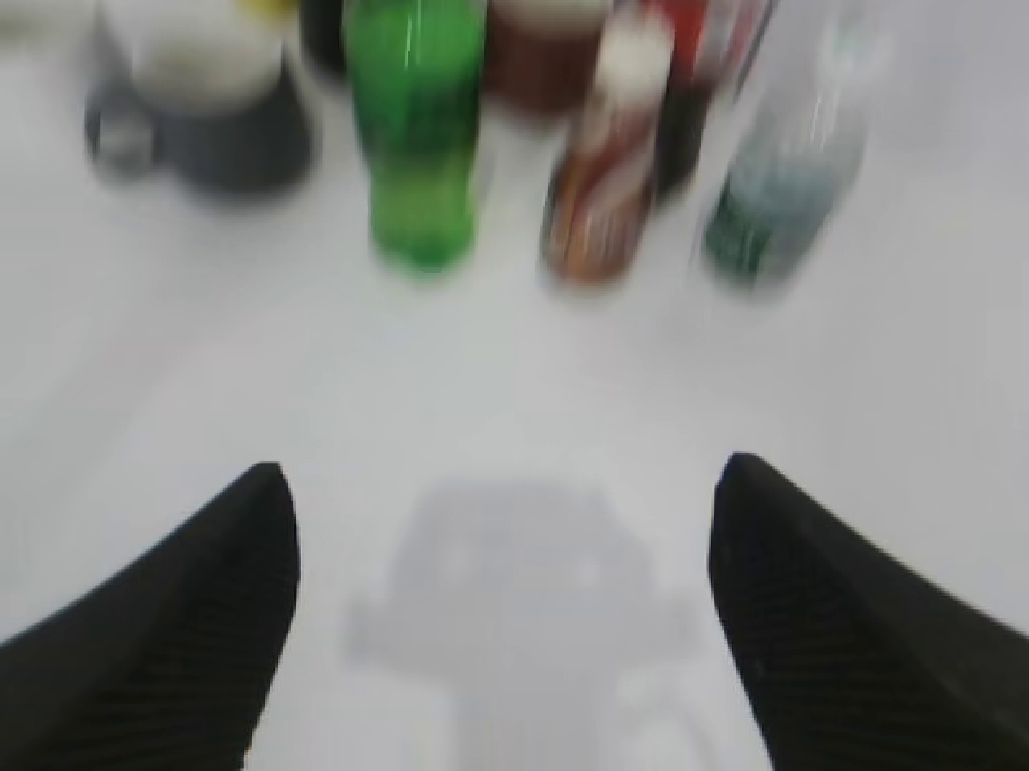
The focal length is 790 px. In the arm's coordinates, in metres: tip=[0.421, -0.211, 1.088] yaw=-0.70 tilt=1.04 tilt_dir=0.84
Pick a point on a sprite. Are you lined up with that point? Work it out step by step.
Sprite: at (415, 121)
Going straight down, the gripper lands at: (477, 768)
Error right in the picture ≈ -0.031 m
Error up in the picture ≈ 0.242 m
Picture right, in the arm's axes = (cos(yaw), sin(yaw)) = (cos(-0.70), sin(-0.70)) = (0.765, -0.644)
Picture up, in the arm's axes = (-sin(yaw), cos(yaw)) = (0.644, 0.765)
Move = error right × picture right + error up × picture up = -0.031 × (0.765, -0.644) + 0.242 × (0.644, 0.765) = (0.132, 0.205) m
Target = tip + move = (0.421, -0.211) + (0.132, 0.205) = (0.553, -0.006) m
Distance to move = √(0.132² + 0.205²) = 0.244 m
Lined up (within 0.02 m)? 0.244 ≥ 0.02, so no
